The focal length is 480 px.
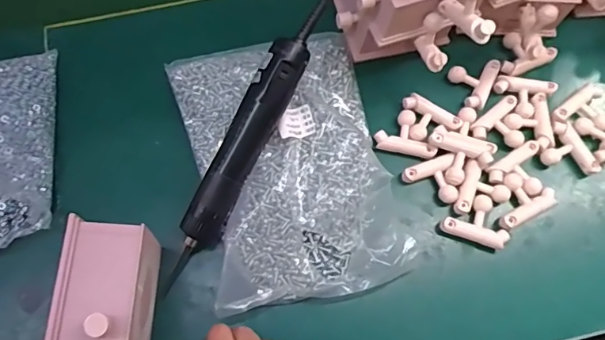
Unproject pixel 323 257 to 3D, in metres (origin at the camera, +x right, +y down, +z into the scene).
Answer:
(0.019, 0.082, 0.454)

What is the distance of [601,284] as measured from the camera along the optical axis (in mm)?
469

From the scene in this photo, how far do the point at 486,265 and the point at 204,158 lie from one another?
28.9cm

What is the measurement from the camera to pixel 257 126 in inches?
16.75

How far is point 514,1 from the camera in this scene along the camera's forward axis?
50.4 cm

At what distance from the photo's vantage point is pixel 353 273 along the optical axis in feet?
1.448

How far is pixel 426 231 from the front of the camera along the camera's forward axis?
47.3cm

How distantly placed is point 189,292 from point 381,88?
285 millimetres

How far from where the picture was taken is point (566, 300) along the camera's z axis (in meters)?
0.463

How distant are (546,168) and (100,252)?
17.08 inches

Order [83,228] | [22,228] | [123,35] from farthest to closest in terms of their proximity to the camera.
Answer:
[123,35] > [22,228] > [83,228]

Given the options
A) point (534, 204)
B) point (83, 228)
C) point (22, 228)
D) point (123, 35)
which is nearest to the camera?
point (83, 228)

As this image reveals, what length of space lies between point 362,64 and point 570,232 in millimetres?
261

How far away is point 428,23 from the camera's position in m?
0.452

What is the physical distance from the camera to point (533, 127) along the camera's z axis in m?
0.511

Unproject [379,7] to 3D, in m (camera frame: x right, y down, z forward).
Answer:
(0.071, -0.151, 0.451)

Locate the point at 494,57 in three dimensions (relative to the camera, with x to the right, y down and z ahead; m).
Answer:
(0.206, -0.122, 0.537)

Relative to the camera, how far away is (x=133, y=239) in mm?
345

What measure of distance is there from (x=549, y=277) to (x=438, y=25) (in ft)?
0.838

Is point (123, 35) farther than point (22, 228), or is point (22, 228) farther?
point (123, 35)

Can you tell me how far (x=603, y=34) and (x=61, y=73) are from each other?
23.42 inches

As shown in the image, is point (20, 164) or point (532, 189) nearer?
point (20, 164)

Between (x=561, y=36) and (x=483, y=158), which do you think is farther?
(x=561, y=36)
